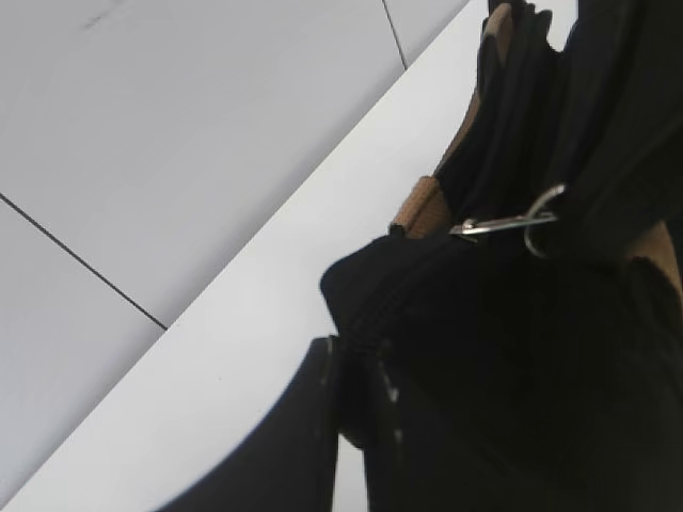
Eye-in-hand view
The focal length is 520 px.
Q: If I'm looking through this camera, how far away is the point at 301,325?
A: 0.36 metres.
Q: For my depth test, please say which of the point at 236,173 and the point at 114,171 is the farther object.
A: The point at 236,173.
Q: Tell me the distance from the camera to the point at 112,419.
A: 0.37 metres.
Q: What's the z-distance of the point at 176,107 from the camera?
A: 0.45 metres.
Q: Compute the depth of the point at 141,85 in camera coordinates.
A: 0.42 metres.
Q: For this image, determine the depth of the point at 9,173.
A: 0.38 metres.
